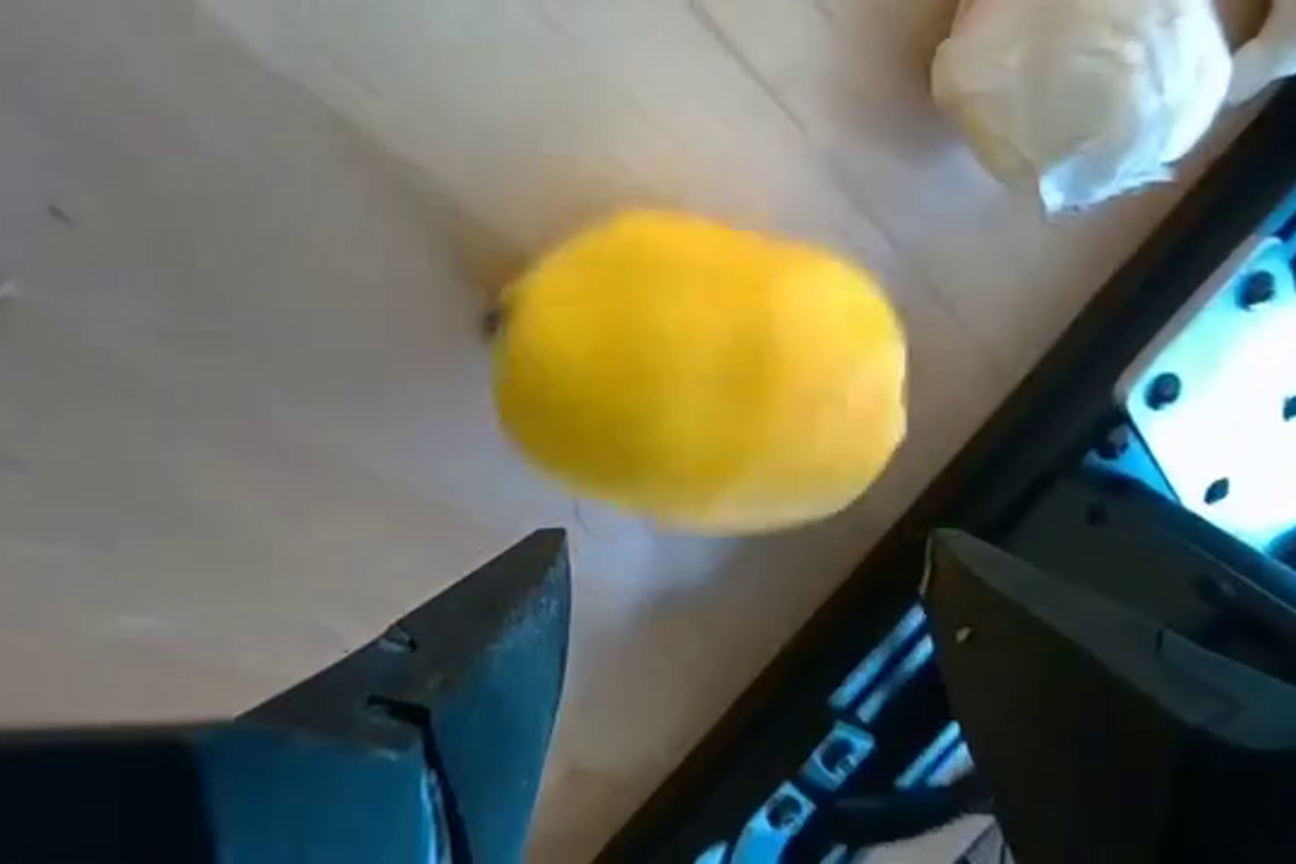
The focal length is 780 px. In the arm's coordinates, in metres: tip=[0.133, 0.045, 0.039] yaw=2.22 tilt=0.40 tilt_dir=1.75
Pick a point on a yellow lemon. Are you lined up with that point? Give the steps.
Yellow lemon: at (702, 346)
Spot straight below the gripper: (748, 533)
Offset right in the image ≈ -0.005 m
Offset up in the image ≈ 0.028 m
Image right, in the arm's axes = (cos(yaw), sin(yaw)) = (cos(2.22), sin(2.22)) = (-0.605, 0.797)
Image up, in the arm's axes = (-sin(yaw), cos(yaw)) = (-0.797, -0.605)
Move = offset right × image right + offset up × image up = -0.005 × (-0.605, 0.797) + 0.028 × (-0.797, -0.605) = (-0.019, -0.021) m
Goal = tip + move = (0.133, 0.045) + (-0.019, -0.021) = (0.114, 0.024) m
Distance to move = √((-0.019)² + (-0.021)²) = 0.028 m
Lined up (within 0.02 m)? 0.028 ≥ 0.02, so no
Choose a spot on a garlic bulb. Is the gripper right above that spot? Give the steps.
Garlic bulb: at (1081, 82)
Spot straight below the gripper: (748, 533)
Offset right in the image ≈ 0.065 m
Offset up in the image ≈ 0.056 m
Image right, in the arm's axes = (cos(yaw), sin(yaw)) = (cos(2.22), sin(2.22)) = (-0.605, 0.797)
Image up, in the arm's axes = (-sin(yaw), cos(yaw)) = (-0.797, -0.605)
Move = offset right × image right + offset up × image up = 0.065 × (-0.605, 0.797) + 0.056 × (-0.797, -0.605) = (-0.084, 0.018) m
Goal = tip + move = (0.133, 0.045) + (-0.084, 0.018) = (0.049, 0.063) m
Distance to move = √((-0.084)² + 0.018²) = 0.086 m
Lined up (within 0.02 m)? 0.086 ≥ 0.02, so no
